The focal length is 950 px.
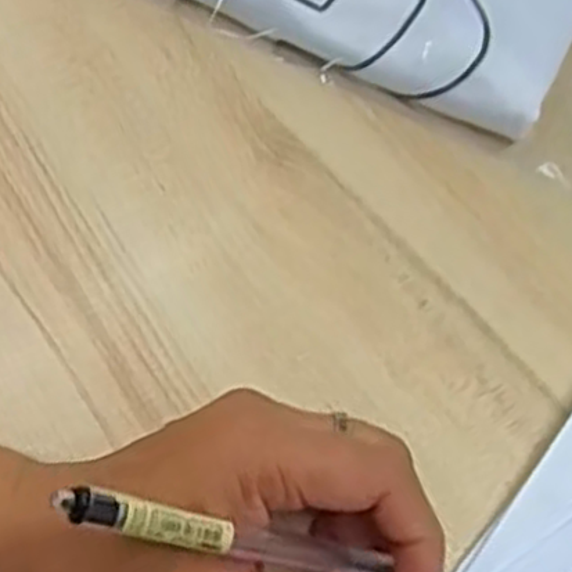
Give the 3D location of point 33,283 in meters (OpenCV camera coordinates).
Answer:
(-0.098, -0.001, 0.363)

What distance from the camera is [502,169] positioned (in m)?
0.409

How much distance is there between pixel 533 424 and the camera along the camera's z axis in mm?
358

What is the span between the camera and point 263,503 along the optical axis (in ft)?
0.884

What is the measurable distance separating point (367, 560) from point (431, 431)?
0.269 ft

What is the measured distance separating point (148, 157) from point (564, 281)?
17.7cm

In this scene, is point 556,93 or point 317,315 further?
point 556,93

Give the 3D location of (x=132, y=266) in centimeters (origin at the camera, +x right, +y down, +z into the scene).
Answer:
(-6.1, -0.8, 37.4)

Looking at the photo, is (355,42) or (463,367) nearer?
(463,367)

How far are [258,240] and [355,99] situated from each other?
0.267 ft

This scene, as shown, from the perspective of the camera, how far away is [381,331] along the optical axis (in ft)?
1.210

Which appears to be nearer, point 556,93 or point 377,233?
point 377,233

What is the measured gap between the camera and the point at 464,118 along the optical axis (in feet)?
1.331

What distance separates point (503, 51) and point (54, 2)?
0.201 meters

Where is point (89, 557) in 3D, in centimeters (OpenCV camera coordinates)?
(-5.4, 7.3, 26.3)

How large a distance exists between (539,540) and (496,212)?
133mm

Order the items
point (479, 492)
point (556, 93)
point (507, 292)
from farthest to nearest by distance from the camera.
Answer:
point (556, 93), point (507, 292), point (479, 492)

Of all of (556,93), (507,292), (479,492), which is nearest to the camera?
(479,492)

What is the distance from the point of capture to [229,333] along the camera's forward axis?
1.191ft

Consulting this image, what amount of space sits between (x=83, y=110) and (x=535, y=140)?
19.6 centimetres

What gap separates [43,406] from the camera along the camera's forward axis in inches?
13.49

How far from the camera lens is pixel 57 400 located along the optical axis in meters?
0.344

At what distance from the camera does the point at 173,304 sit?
367 millimetres
